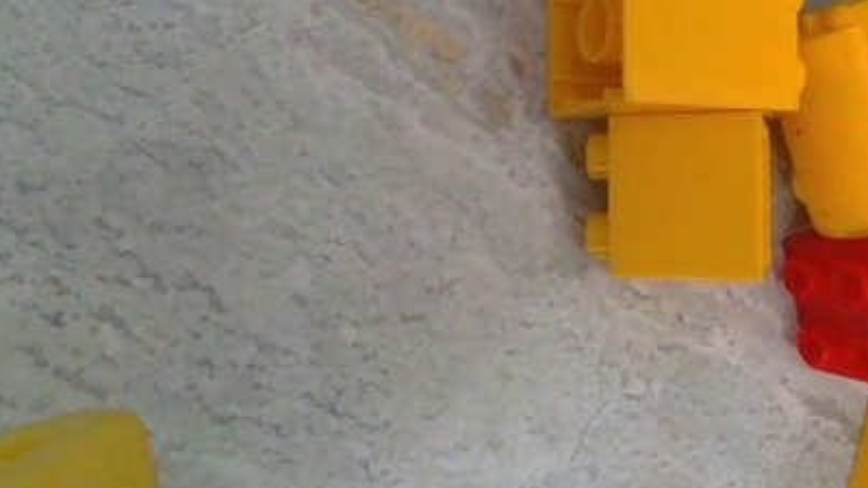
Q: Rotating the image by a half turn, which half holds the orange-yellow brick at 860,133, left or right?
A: left
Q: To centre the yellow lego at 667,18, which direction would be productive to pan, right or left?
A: right
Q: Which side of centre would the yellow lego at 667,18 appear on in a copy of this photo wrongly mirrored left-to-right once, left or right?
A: left
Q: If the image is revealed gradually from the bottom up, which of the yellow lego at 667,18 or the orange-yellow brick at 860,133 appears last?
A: the yellow lego
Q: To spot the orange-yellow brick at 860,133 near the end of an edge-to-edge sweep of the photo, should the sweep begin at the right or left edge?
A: left
